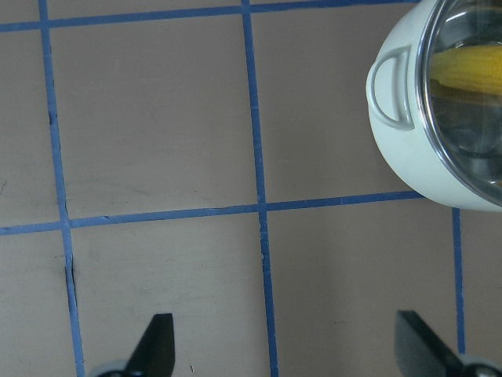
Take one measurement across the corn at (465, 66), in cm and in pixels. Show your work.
Real size ≈ 4.2 cm
Edge pixels: (465, 46), (465, 89)
Apparent size = 89 - 46 = 43 px
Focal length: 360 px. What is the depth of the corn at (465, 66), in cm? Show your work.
Distance from the camera = focal length * real size / apparent size = 360 * 4.2 / 43 = 35.2 cm
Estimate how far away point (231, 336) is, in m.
0.45
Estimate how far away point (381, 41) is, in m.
0.44
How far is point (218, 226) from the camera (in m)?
0.44
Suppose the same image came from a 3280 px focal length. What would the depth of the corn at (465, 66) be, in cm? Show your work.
Distance from the camera = focal length * real size / apparent size = 3280 * 4.2 / 43 = 320.4 cm
